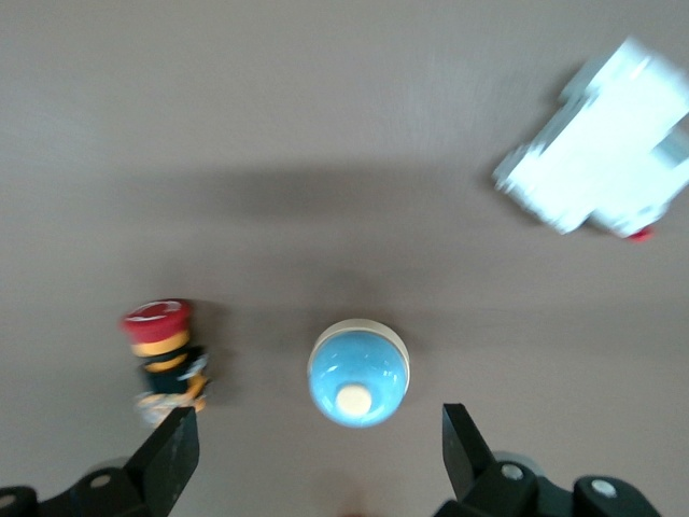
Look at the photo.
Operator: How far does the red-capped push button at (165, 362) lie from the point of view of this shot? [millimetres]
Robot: approx. 257 millimetres
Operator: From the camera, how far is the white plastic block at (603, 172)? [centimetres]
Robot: approx. 19.2 centimetres
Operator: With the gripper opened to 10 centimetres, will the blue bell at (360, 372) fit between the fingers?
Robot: yes
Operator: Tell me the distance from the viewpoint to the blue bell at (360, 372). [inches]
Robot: approx. 9.2 inches
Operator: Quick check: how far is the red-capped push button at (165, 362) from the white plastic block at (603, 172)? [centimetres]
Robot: approx. 26.2 centimetres
